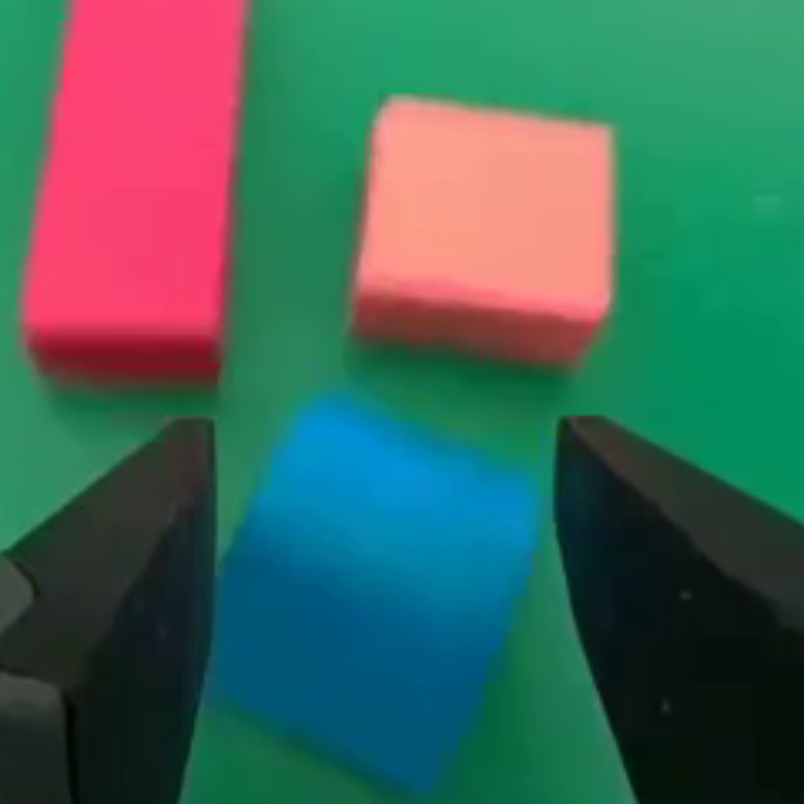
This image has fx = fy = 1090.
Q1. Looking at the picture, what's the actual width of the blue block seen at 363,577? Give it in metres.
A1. 0.030m

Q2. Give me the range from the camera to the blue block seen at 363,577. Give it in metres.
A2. 0.115m

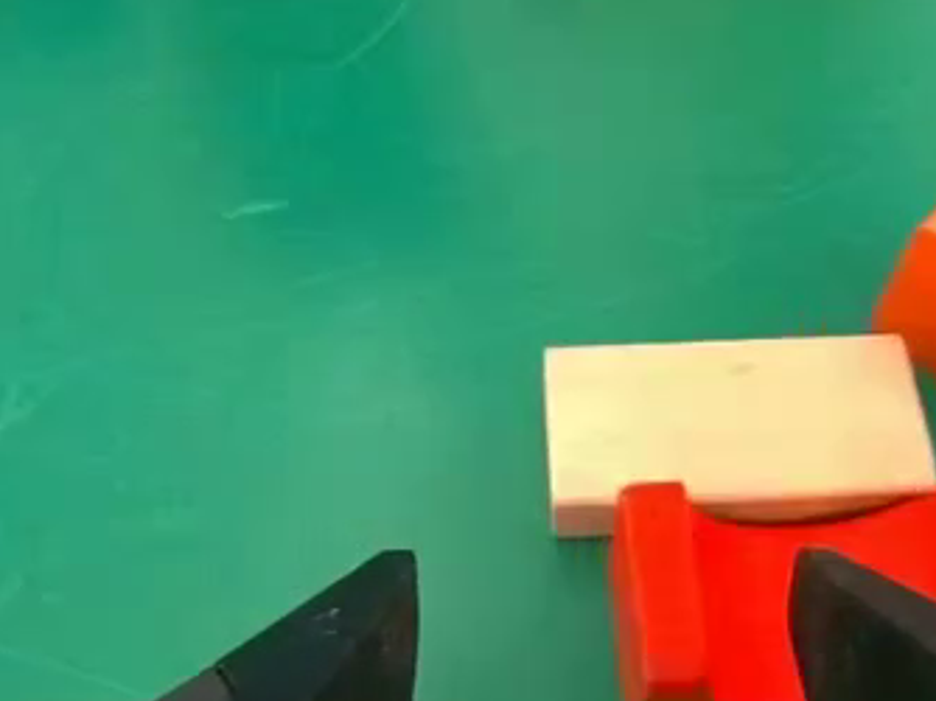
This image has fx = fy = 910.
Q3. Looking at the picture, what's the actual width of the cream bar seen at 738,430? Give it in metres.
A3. 0.029m

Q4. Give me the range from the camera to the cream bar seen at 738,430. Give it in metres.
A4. 0.142m

